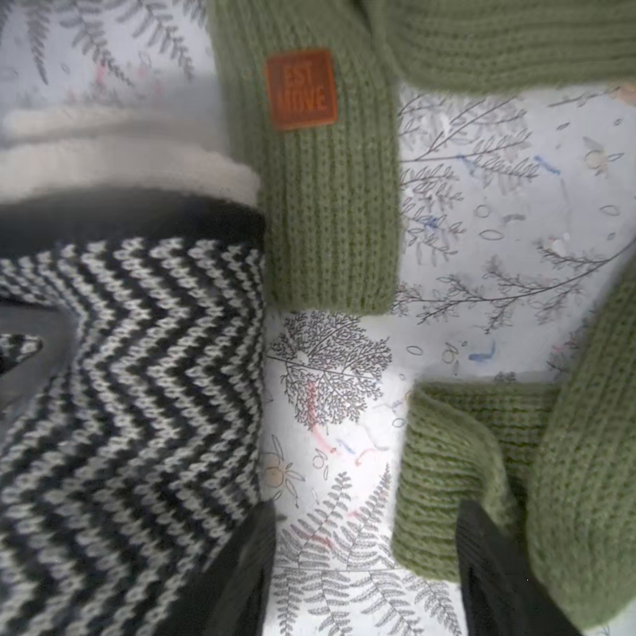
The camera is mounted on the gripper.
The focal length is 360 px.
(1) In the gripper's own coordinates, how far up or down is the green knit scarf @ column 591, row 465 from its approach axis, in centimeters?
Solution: Down 3.0 cm
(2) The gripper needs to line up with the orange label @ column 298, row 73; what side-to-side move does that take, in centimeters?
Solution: Left 3.3 cm
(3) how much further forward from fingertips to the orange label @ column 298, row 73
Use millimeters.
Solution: About 132 mm
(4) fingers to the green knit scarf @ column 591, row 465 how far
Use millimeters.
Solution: About 109 mm
